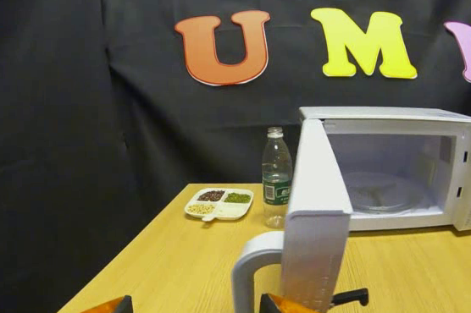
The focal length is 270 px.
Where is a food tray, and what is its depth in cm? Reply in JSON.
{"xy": [208, 208], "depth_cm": 61.3}
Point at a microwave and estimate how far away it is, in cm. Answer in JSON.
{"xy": [412, 157], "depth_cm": 47.2}
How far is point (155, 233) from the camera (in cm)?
54.2
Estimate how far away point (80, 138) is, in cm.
74.0
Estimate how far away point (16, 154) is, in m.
0.615
